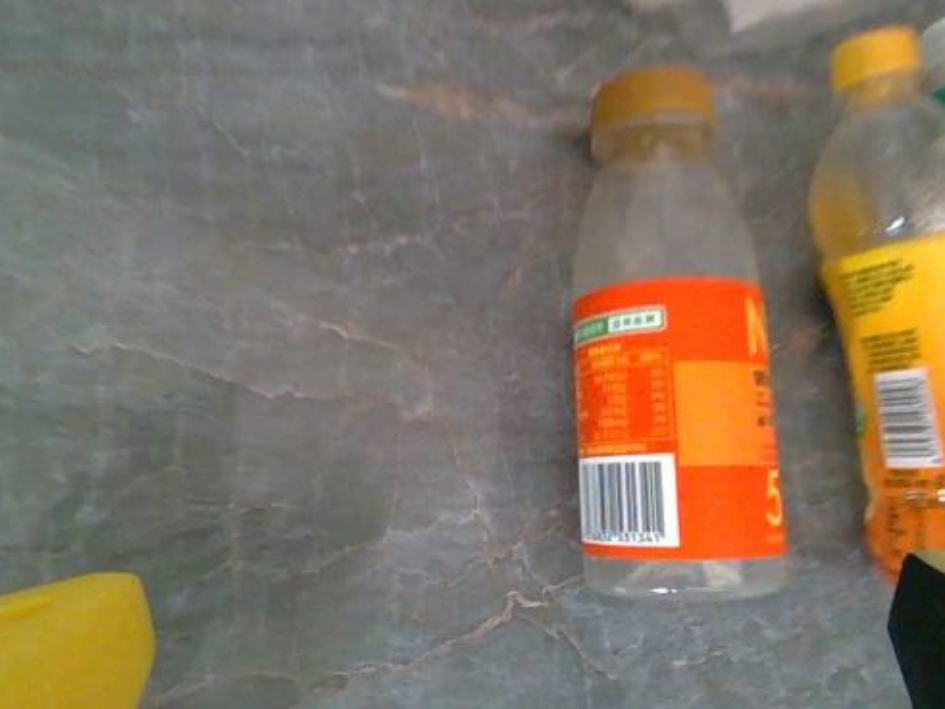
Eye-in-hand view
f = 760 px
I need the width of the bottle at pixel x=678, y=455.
about 5.4 cm
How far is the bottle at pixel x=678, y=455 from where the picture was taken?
about 19.9 cm
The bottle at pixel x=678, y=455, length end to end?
about 16.0 cm
